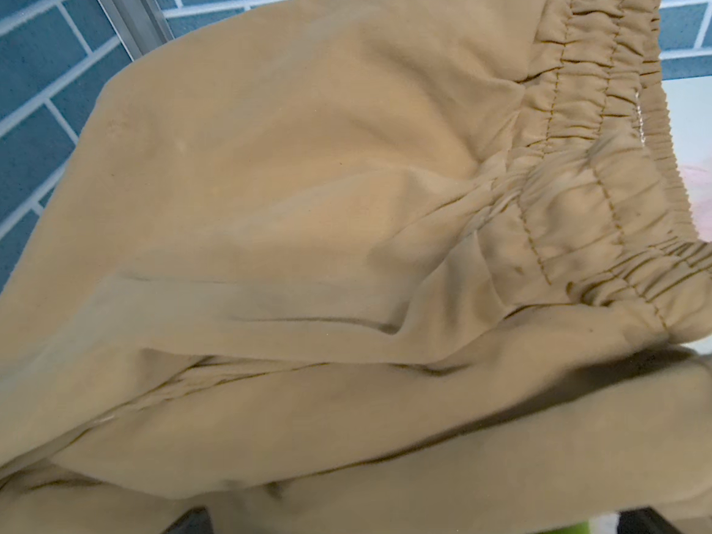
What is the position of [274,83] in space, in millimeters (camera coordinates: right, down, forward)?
(-37, -82, 207)

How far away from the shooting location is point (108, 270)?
196 millimetres

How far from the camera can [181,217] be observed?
20.4 cm

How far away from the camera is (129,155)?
0.729 ft

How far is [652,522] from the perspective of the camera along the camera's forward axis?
72 millimetres

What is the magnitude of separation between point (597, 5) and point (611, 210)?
0.120 meters

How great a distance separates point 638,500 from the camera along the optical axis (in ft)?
0.227

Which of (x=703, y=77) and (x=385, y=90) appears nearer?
(x=385, y=90)

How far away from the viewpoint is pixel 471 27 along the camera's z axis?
0.173m

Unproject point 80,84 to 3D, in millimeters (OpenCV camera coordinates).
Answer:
(-224, -142, 384)

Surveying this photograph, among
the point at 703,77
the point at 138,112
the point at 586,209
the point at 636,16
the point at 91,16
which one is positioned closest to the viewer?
the point at 586,209

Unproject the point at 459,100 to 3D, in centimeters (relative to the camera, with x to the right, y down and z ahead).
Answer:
(4.7, -6.9, 18.0)

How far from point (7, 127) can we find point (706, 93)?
53.6cm

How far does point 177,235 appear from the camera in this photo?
198mm

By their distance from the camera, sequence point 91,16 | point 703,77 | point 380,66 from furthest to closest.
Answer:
point 91,16
point 703,77
point 380,66

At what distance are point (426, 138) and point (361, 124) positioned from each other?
31 mm

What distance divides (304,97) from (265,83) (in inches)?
1.00

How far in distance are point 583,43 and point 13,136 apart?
375 millimetres

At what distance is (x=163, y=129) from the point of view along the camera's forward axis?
22.4 cm

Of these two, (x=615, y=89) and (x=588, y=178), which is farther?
(x=615, y=89)

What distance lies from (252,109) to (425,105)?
0.273 feet

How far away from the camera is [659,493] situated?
0.222 ft
